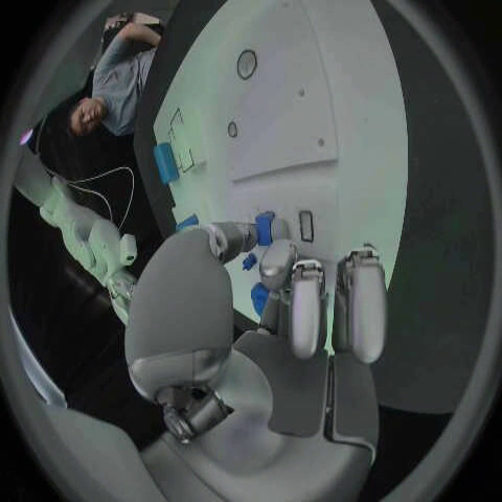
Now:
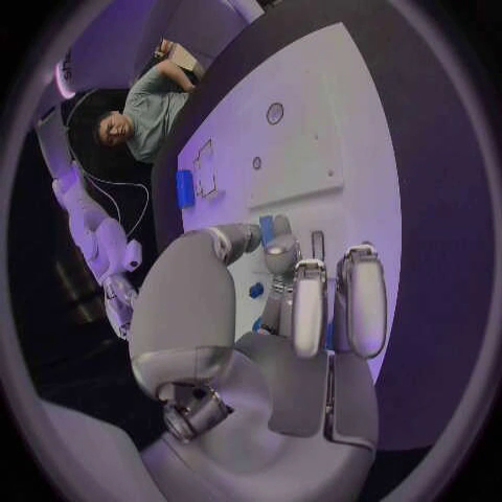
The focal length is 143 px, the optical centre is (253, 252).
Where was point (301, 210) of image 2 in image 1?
[287, 185]
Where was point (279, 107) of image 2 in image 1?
[251, 55]
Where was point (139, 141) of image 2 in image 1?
[115, 116]
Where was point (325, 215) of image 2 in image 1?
[315, 193]
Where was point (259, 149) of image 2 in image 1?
[233, 111]
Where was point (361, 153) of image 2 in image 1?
[363, 117]
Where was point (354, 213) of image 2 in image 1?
[349, 193]
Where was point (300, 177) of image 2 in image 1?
[284, 146]
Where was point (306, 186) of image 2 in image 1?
[292, 158]
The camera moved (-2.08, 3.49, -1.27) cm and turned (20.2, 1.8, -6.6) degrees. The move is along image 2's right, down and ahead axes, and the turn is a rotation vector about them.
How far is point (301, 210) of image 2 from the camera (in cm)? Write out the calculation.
In image 1: (287, 185)
Lens distortion: too large to triangulate
Estimated depth ~ 14.1 cm
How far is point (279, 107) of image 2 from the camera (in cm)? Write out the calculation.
In image 1: (251, 55)
Lens distortion: too large to triangulate
Estimated depth ~ 13.0 cm
